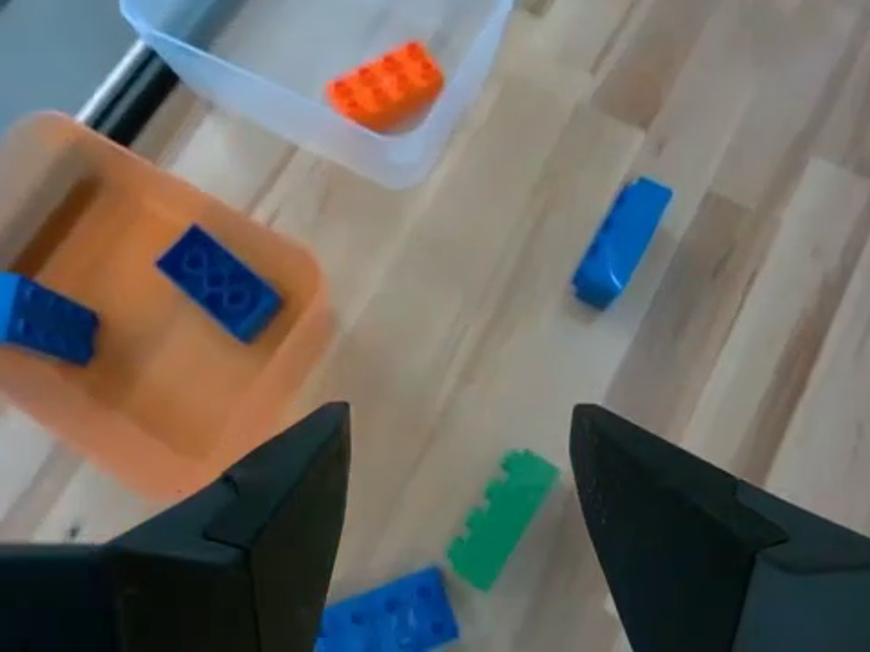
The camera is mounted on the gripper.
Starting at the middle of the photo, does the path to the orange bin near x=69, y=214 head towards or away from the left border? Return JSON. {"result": "towards"}
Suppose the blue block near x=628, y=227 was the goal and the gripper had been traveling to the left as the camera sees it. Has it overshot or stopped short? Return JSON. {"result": "overshot"}
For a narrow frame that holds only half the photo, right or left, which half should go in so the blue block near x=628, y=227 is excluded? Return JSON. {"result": "left"}
